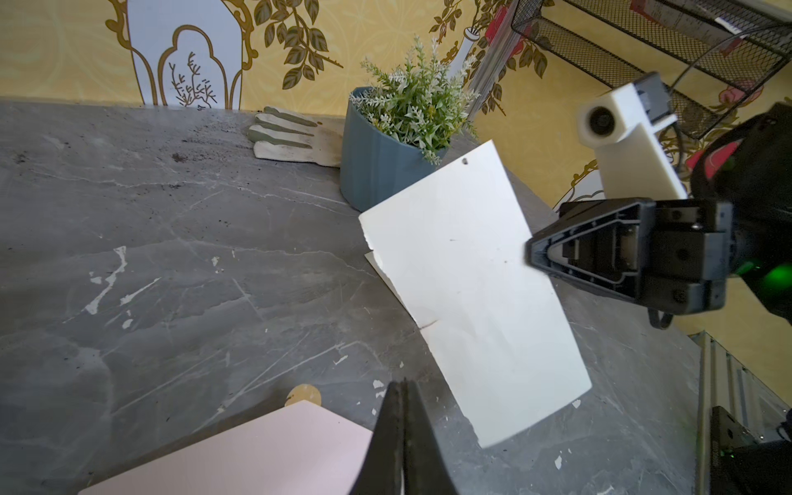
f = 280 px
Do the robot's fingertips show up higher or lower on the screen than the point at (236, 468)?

higher

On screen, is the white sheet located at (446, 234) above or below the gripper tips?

above

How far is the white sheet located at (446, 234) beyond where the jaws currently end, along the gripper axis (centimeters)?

9.6 cm

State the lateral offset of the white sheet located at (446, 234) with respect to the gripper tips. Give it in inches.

right 1.2 in

